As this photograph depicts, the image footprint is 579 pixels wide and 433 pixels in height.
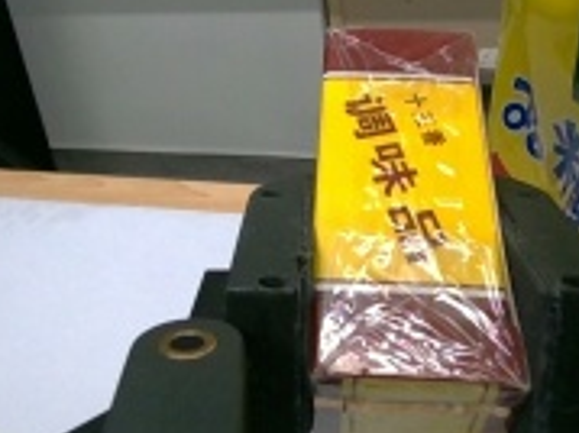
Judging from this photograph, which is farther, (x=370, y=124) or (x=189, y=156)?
(x=189, y=156)

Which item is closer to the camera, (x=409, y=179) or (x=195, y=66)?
(x=409, y=179)

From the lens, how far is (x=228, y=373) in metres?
0.07

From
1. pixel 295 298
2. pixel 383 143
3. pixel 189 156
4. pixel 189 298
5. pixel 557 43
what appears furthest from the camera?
pixel 189 156

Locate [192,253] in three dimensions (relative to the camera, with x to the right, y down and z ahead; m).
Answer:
(-0.053, 0.020, 0.391)

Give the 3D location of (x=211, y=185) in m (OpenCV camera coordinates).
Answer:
(-0.053, -0.022, 0.489)

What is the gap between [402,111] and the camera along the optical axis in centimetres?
10.9

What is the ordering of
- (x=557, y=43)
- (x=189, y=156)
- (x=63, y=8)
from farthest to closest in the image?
(x=189, y=156) > (x=63, y=8) > (x=557, y=43)

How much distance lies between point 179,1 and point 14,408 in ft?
3.98

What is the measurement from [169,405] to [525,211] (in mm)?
56

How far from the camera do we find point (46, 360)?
1.109 feet

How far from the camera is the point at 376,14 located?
134.2 cm

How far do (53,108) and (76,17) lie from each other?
24.2 centimetres

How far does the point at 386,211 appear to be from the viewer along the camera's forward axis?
0.09 meters

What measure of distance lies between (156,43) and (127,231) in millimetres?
1133

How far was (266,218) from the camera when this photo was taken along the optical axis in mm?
93

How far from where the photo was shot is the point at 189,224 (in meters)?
0.42

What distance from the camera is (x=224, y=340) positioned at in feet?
0.24

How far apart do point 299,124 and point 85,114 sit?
50.2cm

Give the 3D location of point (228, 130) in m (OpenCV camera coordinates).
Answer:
(-0.134, -0.191, 1.560)

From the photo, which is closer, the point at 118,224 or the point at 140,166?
the point at 118,224

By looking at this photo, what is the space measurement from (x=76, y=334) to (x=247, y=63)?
3.812 feet

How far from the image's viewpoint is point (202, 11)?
4.622ft
